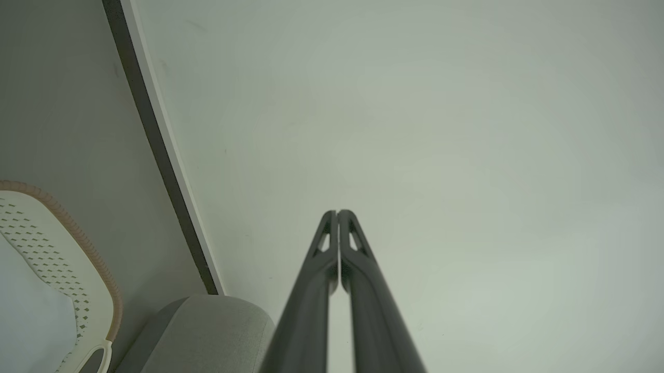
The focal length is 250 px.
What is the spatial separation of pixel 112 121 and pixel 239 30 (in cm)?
34.3

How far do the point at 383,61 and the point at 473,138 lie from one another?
28.9cm

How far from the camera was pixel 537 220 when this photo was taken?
2.376 feet

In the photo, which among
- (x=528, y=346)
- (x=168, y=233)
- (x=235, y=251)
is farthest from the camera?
(x=528, y=346)

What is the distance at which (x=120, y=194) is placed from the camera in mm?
568

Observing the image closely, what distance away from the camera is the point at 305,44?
52.9cm

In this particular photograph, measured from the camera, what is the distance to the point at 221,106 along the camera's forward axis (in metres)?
0.601

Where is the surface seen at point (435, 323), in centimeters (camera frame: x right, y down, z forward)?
(41.1, 50.3, 100.5)

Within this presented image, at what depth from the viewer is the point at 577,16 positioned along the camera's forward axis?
0.472 metres

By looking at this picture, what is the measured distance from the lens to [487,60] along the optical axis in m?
0.528

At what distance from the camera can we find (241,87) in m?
0.577

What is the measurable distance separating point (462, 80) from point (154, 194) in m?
0.821

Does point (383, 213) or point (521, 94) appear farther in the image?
point (383, 213)

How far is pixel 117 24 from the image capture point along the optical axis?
507mm

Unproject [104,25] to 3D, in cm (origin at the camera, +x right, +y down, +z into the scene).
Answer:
(-47.8, -36.2, 49.9)

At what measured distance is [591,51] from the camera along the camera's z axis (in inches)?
19.73

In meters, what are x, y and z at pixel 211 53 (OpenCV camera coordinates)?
(-0.265, -0.316, 0.542)

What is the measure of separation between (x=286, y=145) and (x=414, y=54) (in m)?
0.358

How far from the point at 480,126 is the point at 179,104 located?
723 mm

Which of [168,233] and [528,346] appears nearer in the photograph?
[168,233]

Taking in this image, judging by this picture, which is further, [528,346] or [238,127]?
[528,346]

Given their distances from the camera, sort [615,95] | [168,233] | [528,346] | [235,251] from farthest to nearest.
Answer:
[528,346], [235,251], [168,233], [615,95]

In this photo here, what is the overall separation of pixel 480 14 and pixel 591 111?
357 millimetres
